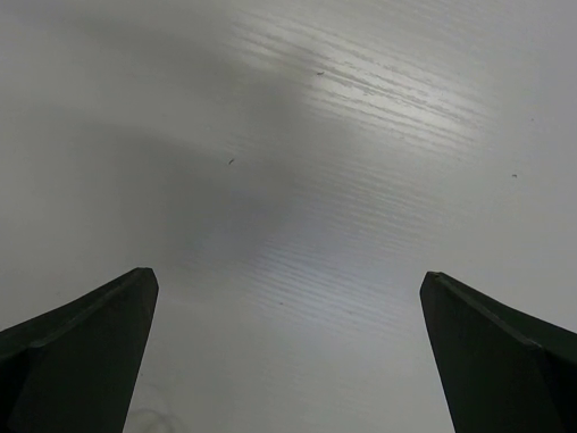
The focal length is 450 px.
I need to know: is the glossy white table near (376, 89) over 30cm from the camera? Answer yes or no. No.
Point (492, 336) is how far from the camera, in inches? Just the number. 3.9
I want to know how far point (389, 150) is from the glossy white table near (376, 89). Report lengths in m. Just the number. 0.034
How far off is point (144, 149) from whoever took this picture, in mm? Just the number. 246
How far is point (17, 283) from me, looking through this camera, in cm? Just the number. 27.0
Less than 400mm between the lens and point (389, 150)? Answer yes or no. Yes.
